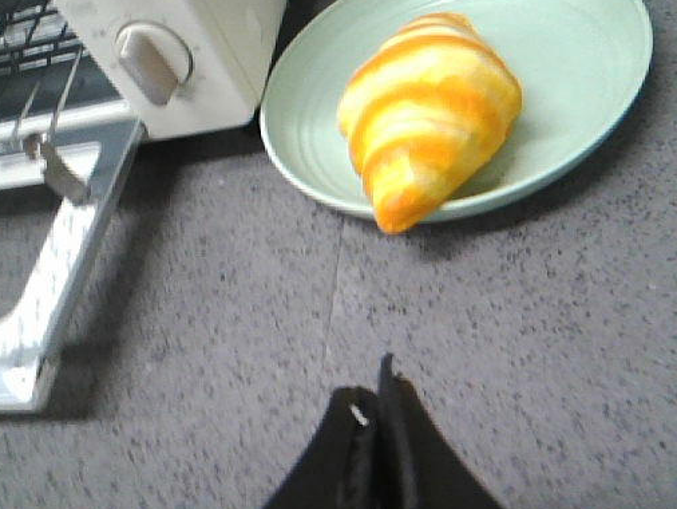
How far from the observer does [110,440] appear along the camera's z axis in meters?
0.296

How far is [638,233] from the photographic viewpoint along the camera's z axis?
0.270 meters

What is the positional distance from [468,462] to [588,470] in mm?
41

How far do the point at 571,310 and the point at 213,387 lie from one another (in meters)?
0.157

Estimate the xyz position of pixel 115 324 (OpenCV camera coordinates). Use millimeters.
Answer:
(-112, 35, 338)

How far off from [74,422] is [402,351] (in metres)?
0.156

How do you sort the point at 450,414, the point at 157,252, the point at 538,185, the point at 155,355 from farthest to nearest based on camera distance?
the point at 157,252 > the point at 155,355 > the point at 538,185 > the point at 450,414

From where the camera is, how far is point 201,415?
288 millimetres

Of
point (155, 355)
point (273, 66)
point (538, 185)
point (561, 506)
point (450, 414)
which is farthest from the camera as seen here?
point (273, 66)

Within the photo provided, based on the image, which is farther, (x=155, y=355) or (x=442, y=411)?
(x=155, y=355)

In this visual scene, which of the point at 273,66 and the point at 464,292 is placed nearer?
the point at 464,292

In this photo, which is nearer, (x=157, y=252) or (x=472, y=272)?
(x=472, y=272)

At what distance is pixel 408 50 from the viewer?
28.4 centimetres

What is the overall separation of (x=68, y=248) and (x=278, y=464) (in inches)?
5.79

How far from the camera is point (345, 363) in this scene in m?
0.279

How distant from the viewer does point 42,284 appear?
0.315 meters

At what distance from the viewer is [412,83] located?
0.904ft

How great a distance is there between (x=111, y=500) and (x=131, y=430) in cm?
3.0

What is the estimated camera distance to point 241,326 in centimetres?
31.1

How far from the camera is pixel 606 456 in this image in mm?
224

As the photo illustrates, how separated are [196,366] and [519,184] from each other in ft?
0.542

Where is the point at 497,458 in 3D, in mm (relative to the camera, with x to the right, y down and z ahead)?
(57, 73, 236)

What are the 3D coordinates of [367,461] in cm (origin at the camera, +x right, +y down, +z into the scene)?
(0.4, 2.8, 9.1)
